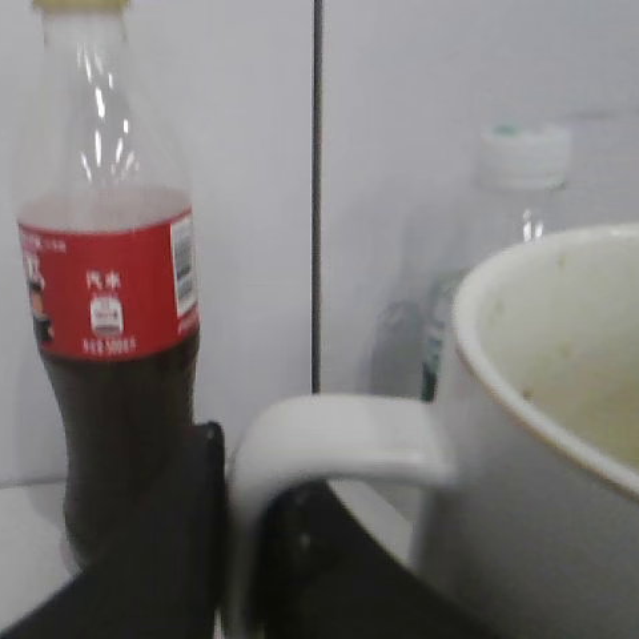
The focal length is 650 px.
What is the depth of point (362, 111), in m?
0.296
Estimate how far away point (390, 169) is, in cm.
30.7
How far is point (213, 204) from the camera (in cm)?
30.3
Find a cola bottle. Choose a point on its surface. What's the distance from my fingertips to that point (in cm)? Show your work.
Where the fingertips would meet: pixel (240, 489), depth ≈ 12.0 cm
Cola bottle: pixel (101, 192), depth ≈ 21.4 cm
Ahead = object depth - fingertip depth = 21.4 - 12.0 = 9.4 cm
Right of the fingertips ≈ -4.3 cm
Down from the fingertips ≈ -6.9 cm
Distance = √(ahead² + right² + down²) = √(9.4² + (-4.3)² + (-6.9)²) = 12.4 cm
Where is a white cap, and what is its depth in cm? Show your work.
Pixel: (519, 159)
Edges: (524, 128), (524, 189)
Span in the image = 189 - 128 = 61 px
Physical span ≈ 2.2 cm
Distance from the camera = focal length · physical span / span in the image = 650 · 2.2 / 61 = 23.4 cm
